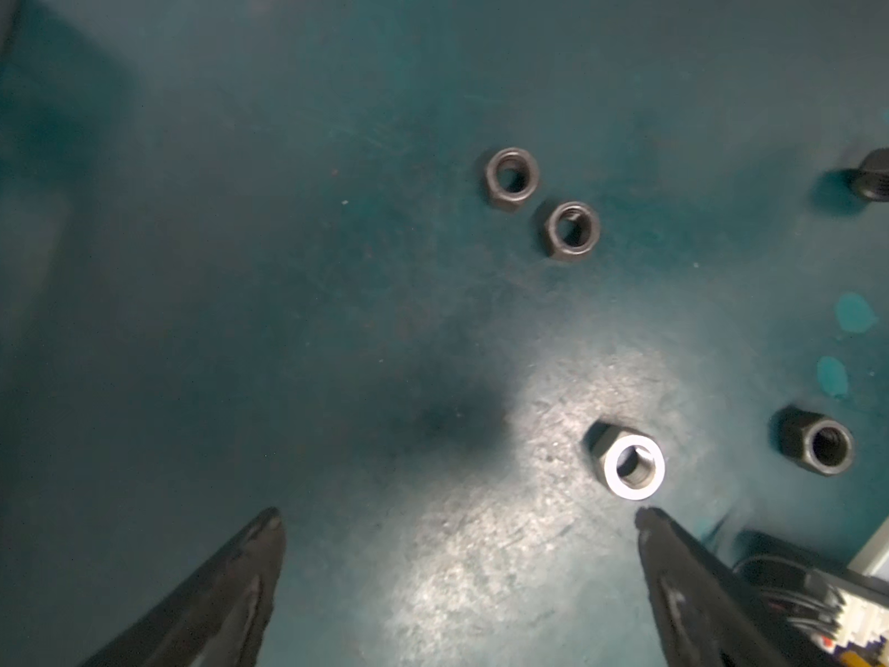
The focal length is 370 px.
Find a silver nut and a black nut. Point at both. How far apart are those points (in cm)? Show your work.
Silver nut: pixel (515, 160), depth: about 15.0 cm
Black nut: pixel (815, 438), depth: about 15.4 cm
Difference in the image plane: about 16.3 cm
Depth difference = 15.4 - 15.0 = 0.4 cm
Total distance = sqrt(difference in the image plane^2 + depth difference^2) = sqrt(16.3^2 + 0.4^2) = 16.3 cm
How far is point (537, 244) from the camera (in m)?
0.155
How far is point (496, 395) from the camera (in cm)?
15.2
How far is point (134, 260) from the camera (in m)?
0.149
